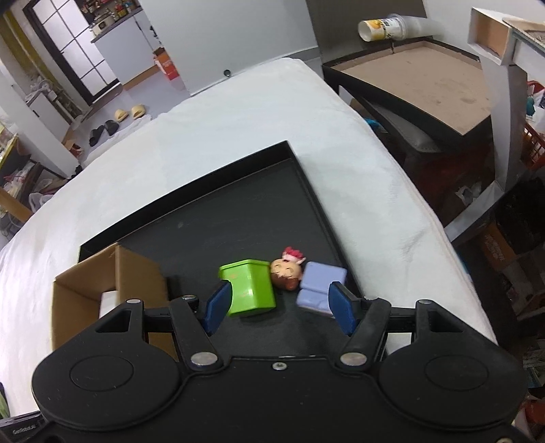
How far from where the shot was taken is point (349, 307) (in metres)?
0.095

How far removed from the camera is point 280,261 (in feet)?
0.846

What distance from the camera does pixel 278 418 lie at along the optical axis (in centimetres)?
3.9

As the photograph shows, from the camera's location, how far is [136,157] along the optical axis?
0.489 metres

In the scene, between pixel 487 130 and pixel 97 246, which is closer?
pixel 487 130

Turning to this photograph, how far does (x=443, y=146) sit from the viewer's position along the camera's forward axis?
31.5 cm

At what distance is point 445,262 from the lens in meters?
0.229

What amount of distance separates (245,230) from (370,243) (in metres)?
0.151

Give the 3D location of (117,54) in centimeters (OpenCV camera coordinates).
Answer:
(-155.6, -165.2, 164.3)

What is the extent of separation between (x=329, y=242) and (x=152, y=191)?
32.7 centimetres

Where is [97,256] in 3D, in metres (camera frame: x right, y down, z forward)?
(-0.209, 0.034, 0.235)

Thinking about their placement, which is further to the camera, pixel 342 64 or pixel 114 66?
pixel 114 66

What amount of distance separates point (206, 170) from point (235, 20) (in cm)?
123.4

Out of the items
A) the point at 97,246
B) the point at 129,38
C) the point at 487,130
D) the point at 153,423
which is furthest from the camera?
the point at 129,38

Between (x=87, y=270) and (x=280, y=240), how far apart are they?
248 millimetres

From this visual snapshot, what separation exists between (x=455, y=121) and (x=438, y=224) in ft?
0.729

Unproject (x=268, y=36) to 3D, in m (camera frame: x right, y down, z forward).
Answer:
(-0.066, -1.102, 1.170)

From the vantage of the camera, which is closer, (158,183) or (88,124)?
(158,183)

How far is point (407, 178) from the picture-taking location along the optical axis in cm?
29.5

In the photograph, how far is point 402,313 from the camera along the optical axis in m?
0.085

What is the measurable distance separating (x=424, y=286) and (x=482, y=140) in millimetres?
272

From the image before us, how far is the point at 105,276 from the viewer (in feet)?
0.873

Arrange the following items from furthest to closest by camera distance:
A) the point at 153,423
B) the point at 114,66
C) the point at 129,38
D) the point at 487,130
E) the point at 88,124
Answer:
the point at 88,124
the point at 114,66
the point at 129,38
the point at 487,130
the point at 153,423
